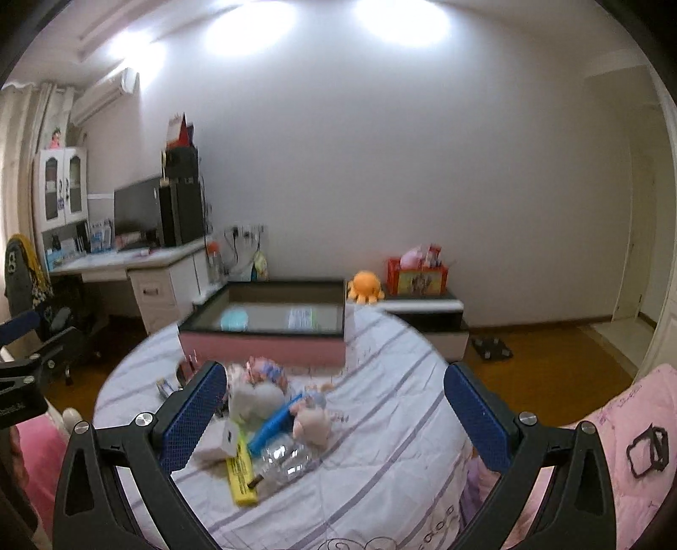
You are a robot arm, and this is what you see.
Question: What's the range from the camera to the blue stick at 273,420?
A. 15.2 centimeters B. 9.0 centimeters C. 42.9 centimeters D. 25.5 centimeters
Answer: D

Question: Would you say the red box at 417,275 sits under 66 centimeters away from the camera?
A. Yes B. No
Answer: B

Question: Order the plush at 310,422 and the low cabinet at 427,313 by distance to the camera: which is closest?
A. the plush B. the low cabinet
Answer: A

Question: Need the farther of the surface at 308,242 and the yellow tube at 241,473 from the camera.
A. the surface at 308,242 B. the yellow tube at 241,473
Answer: A

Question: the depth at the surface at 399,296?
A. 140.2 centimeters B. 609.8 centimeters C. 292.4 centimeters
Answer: A

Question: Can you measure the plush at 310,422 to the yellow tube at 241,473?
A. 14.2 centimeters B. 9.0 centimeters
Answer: B

